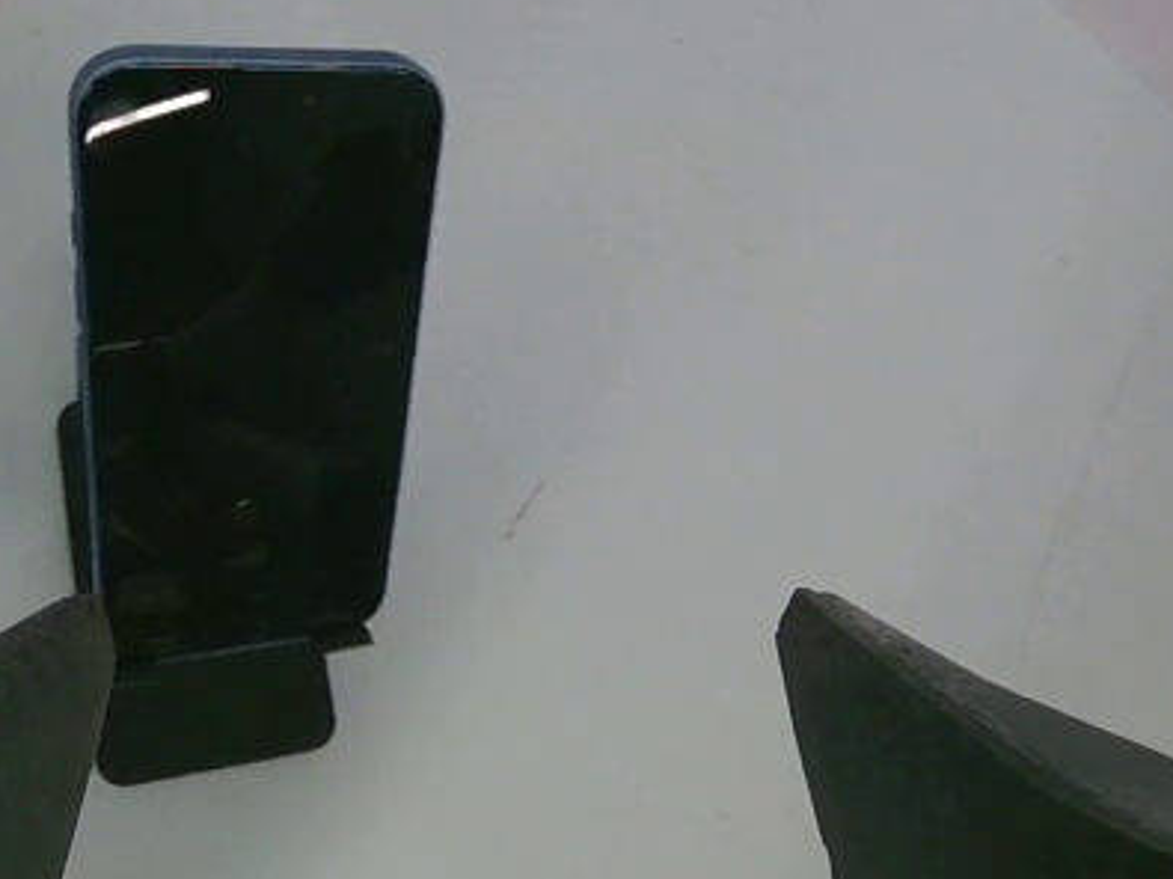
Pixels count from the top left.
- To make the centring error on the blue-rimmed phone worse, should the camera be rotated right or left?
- Right
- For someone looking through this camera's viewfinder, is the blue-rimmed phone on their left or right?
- Left
